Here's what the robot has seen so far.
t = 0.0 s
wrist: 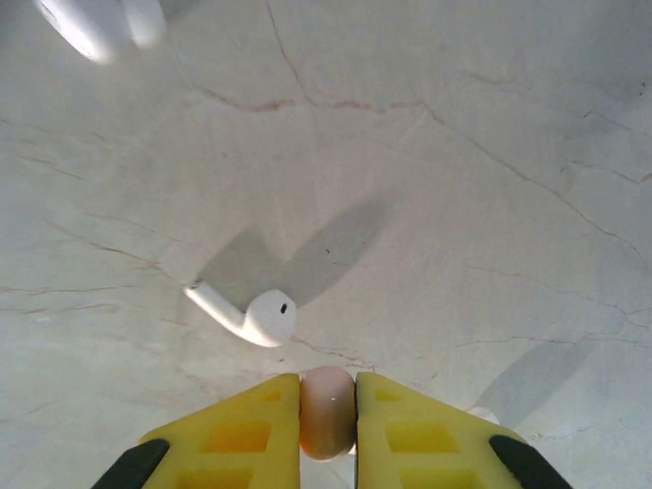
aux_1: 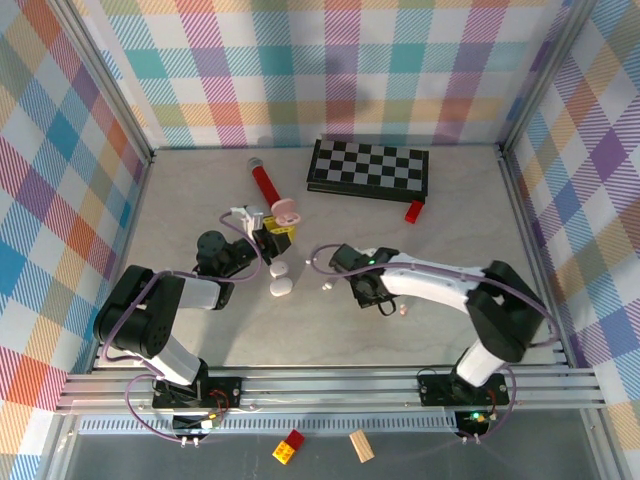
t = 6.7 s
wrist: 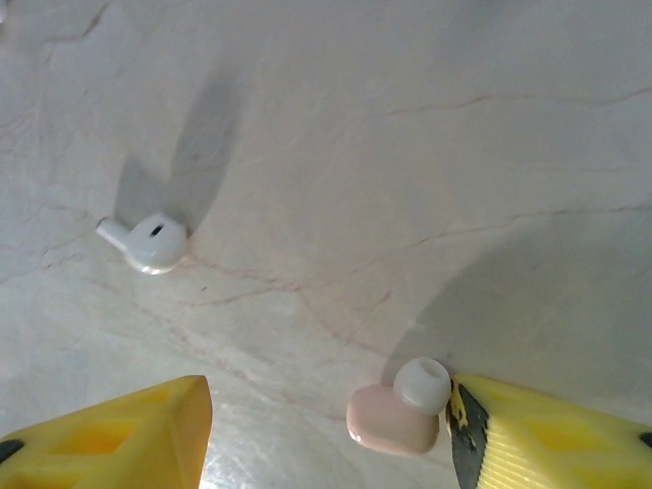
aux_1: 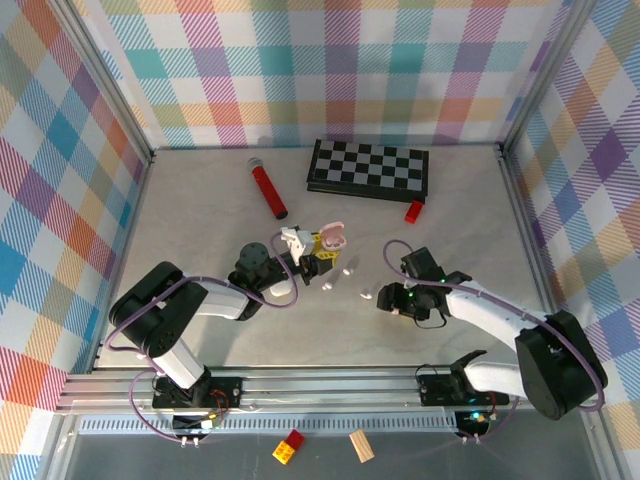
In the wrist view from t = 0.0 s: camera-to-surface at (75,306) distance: 11 cm.
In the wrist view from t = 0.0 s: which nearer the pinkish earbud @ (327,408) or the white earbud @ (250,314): The pinkish earbud.
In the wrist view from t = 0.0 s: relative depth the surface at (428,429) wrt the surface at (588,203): -7 cm.
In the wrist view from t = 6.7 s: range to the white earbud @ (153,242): 11 cm.
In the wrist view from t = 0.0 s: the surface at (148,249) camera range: 11 cm.
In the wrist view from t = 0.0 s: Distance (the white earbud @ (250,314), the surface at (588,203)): 12 cm.
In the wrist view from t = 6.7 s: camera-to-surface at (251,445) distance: 13 cm.
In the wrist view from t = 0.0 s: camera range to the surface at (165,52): 11 cm.
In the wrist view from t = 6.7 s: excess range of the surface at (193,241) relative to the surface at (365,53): 3 cm.
